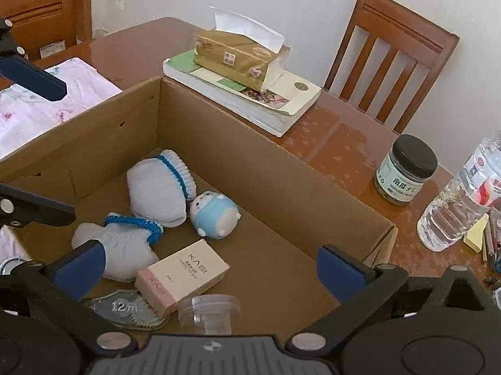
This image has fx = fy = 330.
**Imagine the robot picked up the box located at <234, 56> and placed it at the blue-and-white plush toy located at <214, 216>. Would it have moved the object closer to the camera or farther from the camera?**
closer

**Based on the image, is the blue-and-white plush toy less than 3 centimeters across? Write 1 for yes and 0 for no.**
0

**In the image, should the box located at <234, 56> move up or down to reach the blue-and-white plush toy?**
down

